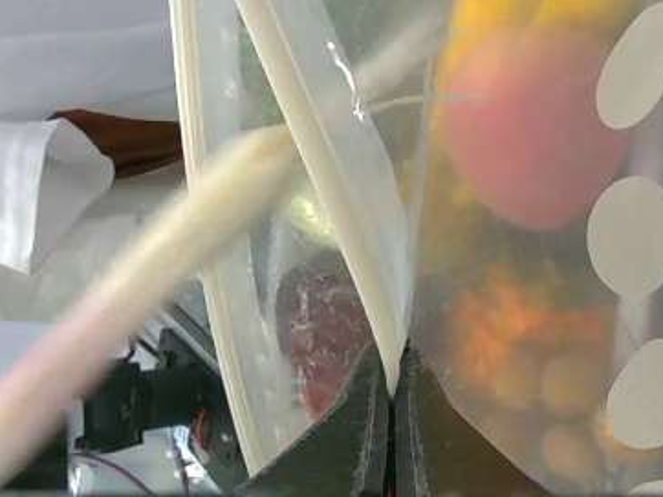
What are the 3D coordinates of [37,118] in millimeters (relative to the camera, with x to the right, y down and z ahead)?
(-187, -83, 481)

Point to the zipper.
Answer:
[271,43]

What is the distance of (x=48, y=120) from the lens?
17.49 inches

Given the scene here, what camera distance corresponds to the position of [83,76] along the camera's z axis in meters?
0.509

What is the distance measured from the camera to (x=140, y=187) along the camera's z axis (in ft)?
1.811

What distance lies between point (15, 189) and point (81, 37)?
154 millimetres

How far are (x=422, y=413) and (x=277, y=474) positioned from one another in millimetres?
27

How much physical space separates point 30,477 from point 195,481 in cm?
44.7

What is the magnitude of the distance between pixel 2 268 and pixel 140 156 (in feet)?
0.456

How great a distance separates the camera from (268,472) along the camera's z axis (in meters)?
0.085

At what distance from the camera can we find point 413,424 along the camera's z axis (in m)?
0.099

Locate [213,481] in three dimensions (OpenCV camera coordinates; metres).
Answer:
(-0.122, 0.244, 0.761)

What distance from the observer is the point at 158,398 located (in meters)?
0.755

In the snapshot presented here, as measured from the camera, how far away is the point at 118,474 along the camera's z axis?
94.7 cm

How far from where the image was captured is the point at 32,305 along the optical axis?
481 millimetres
